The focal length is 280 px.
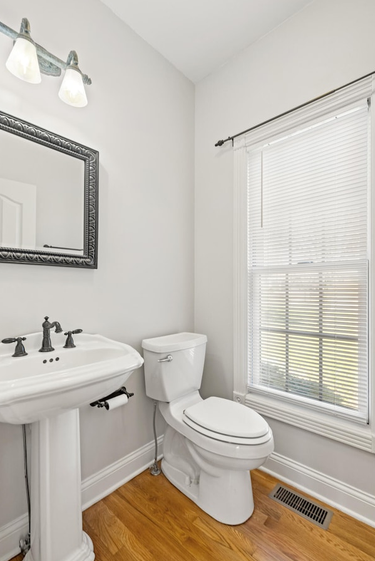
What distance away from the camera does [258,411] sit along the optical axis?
1697mm

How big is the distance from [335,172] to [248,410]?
1.34 m

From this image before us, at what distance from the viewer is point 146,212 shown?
5.70 feet

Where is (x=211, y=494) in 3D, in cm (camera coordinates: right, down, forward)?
(12, 105, 135)

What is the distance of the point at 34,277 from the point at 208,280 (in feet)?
3.75

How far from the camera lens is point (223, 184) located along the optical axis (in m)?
1.92

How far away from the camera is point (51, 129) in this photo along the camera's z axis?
1.29 metres

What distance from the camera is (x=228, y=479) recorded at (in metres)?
1.31

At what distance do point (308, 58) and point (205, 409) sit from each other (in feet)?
6.54

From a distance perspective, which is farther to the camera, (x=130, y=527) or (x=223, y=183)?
(x=223, y=183)

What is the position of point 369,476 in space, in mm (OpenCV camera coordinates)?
(876, 942, 1333)

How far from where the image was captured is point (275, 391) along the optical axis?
1.66m

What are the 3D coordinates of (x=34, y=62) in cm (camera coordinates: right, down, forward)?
(-60, -85, 107)

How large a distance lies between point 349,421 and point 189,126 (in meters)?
2.15

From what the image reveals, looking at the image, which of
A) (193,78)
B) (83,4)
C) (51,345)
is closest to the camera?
(51,345)

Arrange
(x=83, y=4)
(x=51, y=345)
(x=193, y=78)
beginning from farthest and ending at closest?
1. (x=193, y=78)
2. (x=83, y=4)
3. (x=51, y=345)

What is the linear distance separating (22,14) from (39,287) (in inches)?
47.2

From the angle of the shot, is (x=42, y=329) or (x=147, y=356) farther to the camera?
(x=147, y=356)

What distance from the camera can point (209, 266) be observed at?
6.55ft

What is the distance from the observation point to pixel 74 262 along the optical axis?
134cm

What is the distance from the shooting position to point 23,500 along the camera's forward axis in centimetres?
117

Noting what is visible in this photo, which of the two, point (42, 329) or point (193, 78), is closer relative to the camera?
point (42, 329)

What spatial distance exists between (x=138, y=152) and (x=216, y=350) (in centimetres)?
140
